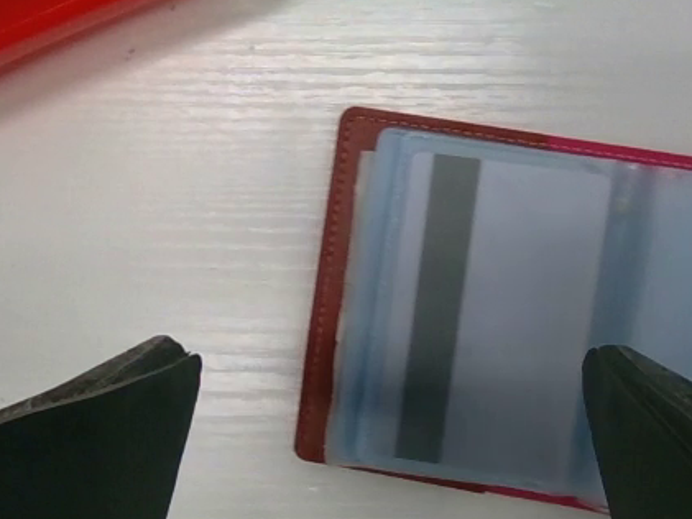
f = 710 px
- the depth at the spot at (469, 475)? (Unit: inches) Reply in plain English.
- Somewhere near 7.8 in.
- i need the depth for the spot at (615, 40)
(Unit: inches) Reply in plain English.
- Depth: 7.4 in.
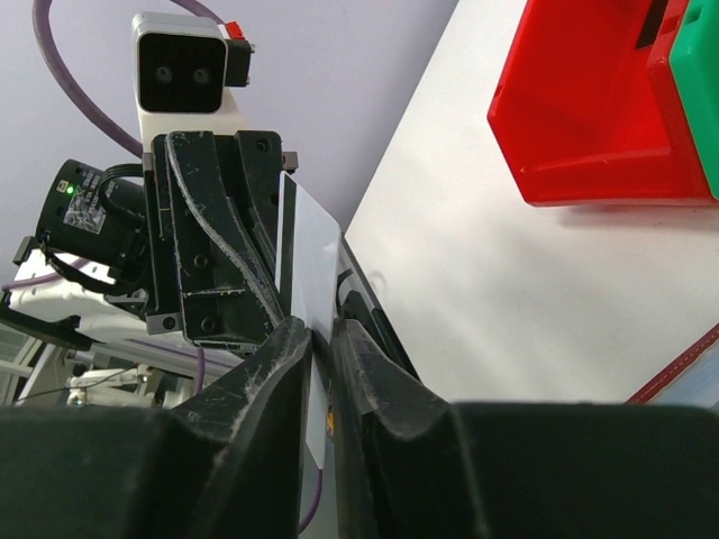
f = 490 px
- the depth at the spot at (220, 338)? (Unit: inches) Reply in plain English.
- Somewhere near 8.4 in.
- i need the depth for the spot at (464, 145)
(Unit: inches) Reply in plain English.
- Depth: 19.2 in.
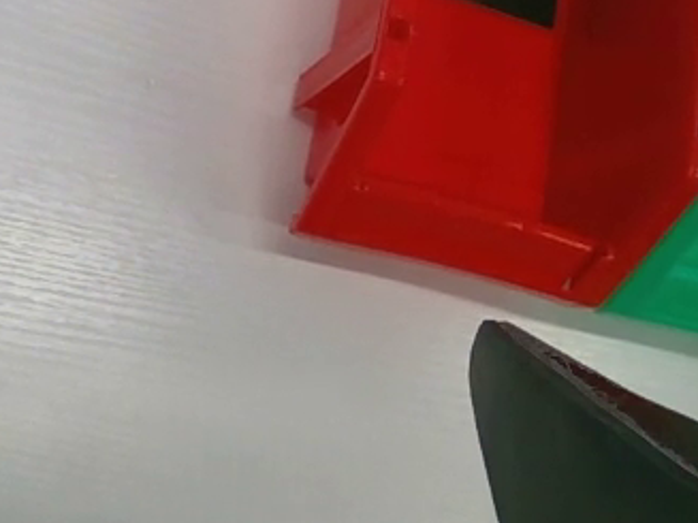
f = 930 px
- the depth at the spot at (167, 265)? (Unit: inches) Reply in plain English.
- Somewhere near 12.4 in.
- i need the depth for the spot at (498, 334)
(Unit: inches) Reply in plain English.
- Depth: 5.5 in.
